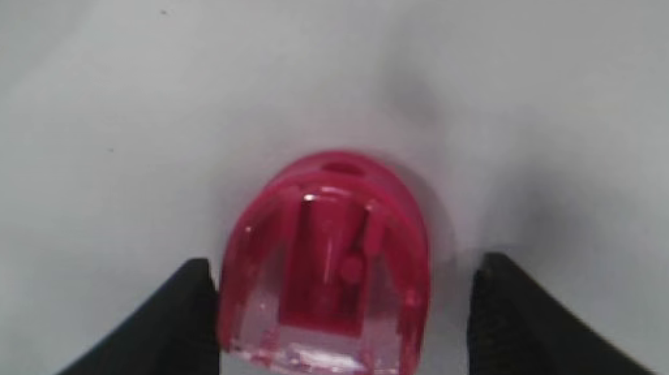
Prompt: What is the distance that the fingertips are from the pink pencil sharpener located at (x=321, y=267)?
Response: roughly 0.011 m

